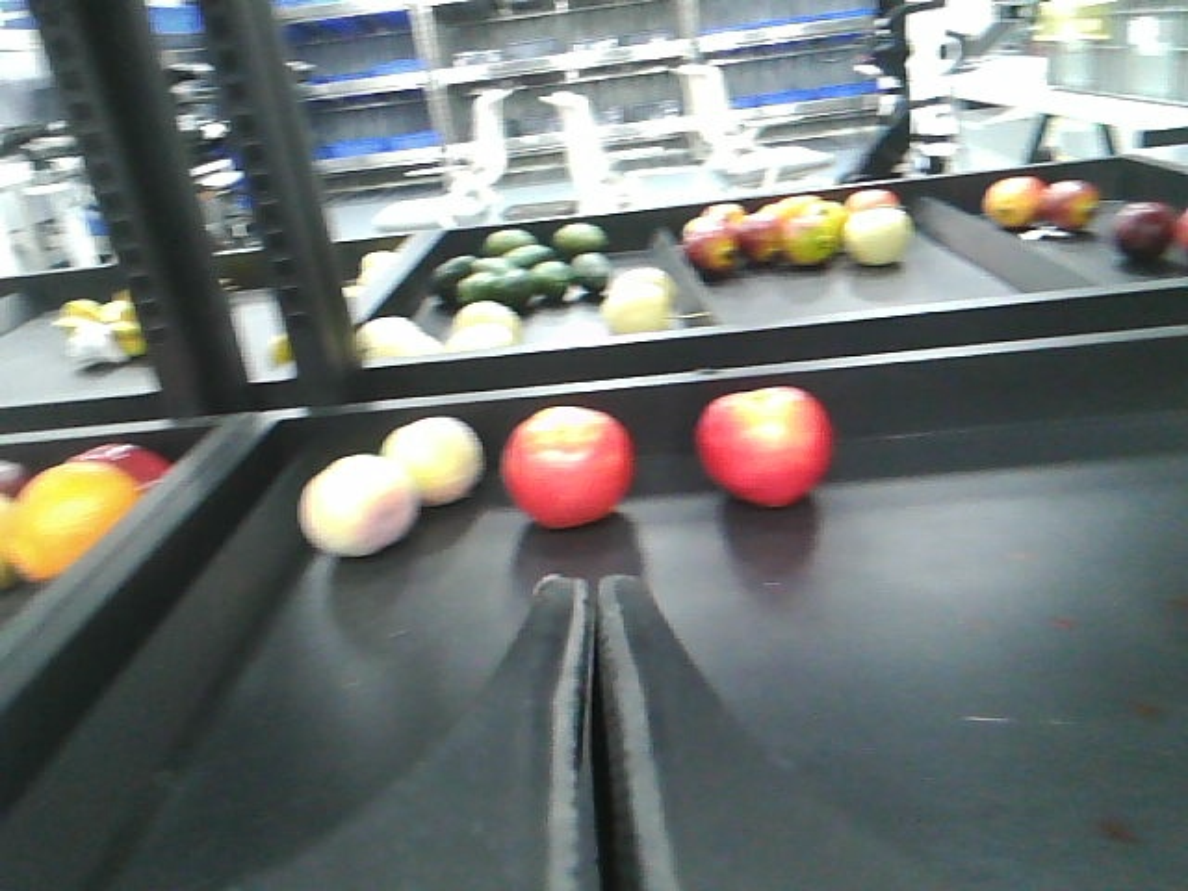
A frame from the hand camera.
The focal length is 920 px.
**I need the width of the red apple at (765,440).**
10.3 cm

